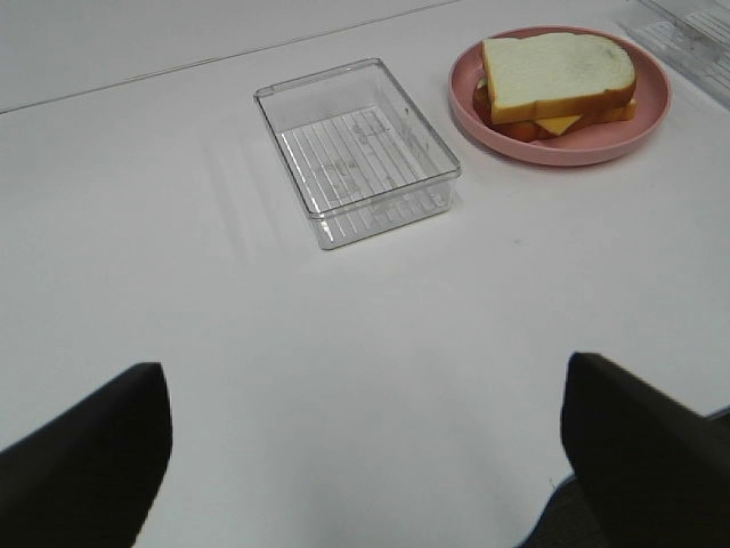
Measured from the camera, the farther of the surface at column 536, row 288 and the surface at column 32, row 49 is the surface at column 32, row 49.
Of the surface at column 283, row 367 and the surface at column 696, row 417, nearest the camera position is the surface at column 696, row 417.
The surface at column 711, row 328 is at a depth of 403 mm.
